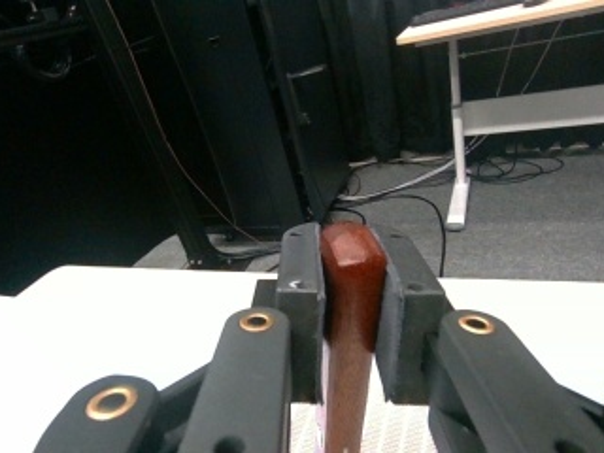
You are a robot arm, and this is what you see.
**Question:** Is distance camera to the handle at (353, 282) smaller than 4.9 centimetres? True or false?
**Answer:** false

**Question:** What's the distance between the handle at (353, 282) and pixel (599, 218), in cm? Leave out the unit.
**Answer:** 173.5

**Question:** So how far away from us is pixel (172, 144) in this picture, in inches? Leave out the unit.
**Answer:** 59.0

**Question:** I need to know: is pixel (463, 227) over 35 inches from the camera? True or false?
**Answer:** true

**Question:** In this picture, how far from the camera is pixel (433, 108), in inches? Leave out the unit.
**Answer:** 80.1

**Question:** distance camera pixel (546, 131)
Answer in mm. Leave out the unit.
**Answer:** 1917

